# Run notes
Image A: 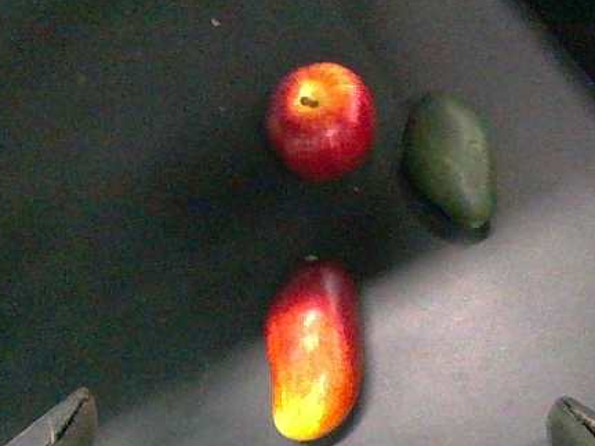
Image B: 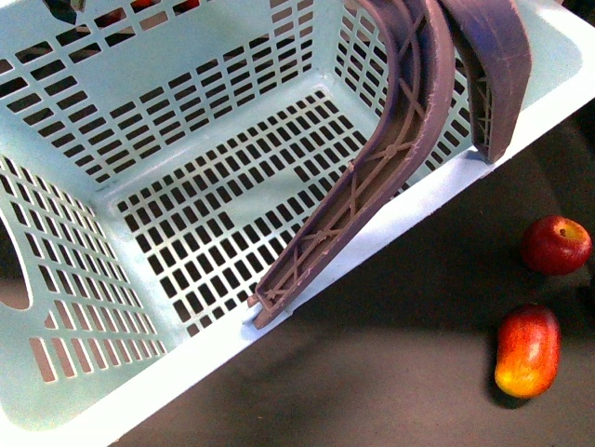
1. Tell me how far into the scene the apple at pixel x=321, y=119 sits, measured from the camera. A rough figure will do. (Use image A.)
approx. 373 mm
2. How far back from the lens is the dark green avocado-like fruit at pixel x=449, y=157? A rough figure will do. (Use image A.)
approx. 362 mm
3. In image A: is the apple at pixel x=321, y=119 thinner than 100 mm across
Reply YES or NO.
YES
